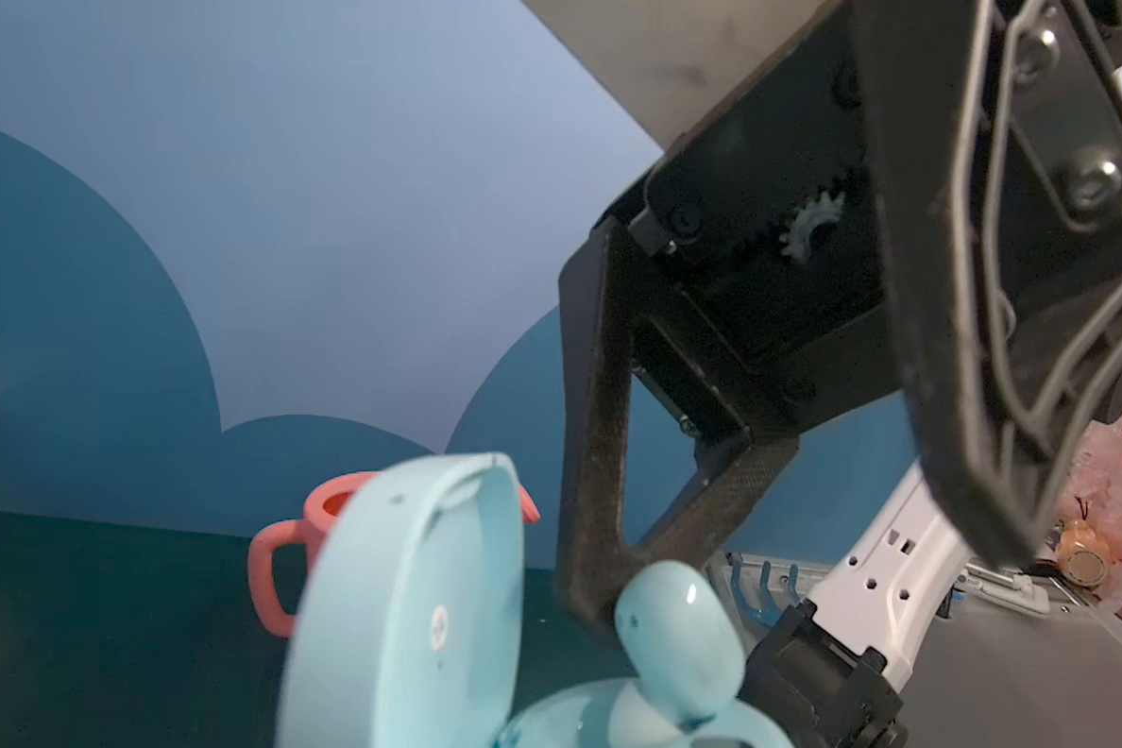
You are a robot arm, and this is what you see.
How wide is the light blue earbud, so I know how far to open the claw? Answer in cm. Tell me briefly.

Width-wise, the light blue earbud comes in at 1.5 centimetres.

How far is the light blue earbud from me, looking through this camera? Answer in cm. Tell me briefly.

Looking through the camera, the light blue earbud is about 8.8 centimetres away.

